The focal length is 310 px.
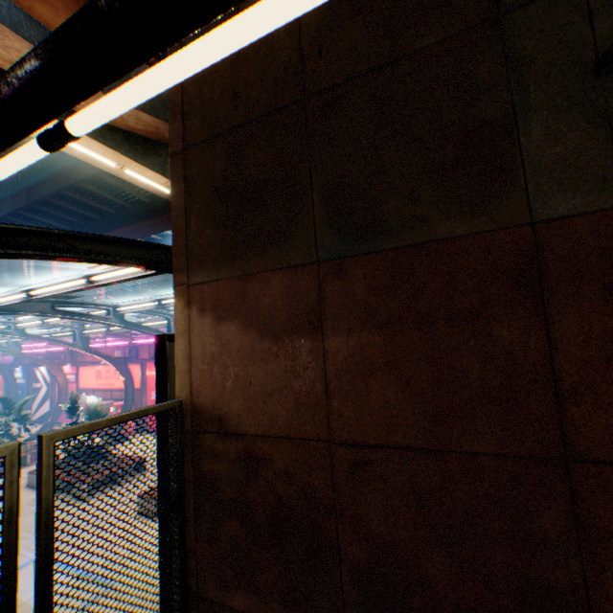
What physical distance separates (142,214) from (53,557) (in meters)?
22.2

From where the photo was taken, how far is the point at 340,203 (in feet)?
8.48

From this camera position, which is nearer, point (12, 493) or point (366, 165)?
point (12, 493)

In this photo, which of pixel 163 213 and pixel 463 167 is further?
pixel 163 213

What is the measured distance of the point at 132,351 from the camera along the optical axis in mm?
19500

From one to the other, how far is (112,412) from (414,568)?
22938mm

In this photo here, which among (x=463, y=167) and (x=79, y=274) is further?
(x=79, y=274)

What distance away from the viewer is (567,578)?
182cm

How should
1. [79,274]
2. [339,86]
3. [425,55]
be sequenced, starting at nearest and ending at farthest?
[425,55], [339,86], [79,274]

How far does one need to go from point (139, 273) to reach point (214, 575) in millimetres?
4868

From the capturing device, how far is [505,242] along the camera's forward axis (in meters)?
2.07

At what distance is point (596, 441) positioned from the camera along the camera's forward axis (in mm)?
1809

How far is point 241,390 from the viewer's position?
2879 mm

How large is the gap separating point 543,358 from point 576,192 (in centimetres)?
107

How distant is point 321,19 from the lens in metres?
2.78

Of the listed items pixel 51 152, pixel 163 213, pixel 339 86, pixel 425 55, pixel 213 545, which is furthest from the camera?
pixel 163 213

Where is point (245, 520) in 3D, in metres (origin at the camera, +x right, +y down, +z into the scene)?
(-0.55, 1.93, 2.77)

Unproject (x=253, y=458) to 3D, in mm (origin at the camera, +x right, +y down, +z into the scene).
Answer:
(-482, 1376, 2777)

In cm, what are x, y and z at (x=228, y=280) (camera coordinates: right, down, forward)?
(-77, -26, 303)

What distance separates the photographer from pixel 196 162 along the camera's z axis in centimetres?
331

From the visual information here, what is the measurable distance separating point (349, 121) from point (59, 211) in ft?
86.9

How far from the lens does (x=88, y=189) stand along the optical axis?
18.7 metres

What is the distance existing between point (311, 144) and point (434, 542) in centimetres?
326
